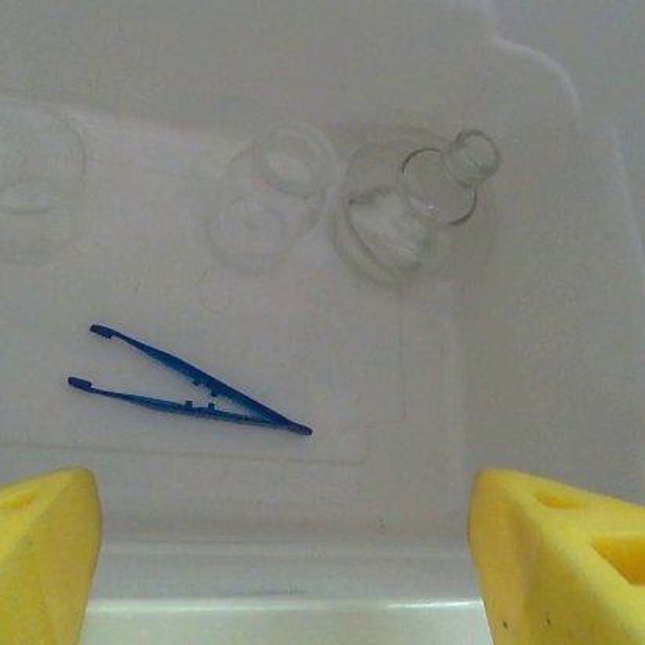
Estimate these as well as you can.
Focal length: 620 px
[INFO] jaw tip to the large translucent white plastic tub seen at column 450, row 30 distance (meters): 0.235
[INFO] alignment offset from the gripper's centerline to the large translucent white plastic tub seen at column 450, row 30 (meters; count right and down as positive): 0.074, -0.050
